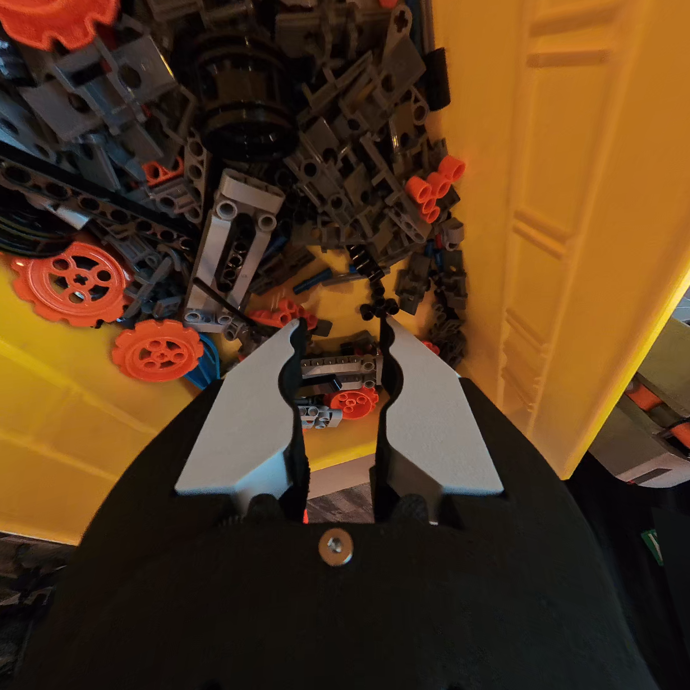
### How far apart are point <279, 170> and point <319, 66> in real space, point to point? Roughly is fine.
3 cm

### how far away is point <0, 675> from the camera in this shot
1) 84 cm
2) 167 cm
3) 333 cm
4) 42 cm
2

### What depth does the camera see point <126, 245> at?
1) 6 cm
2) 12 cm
2

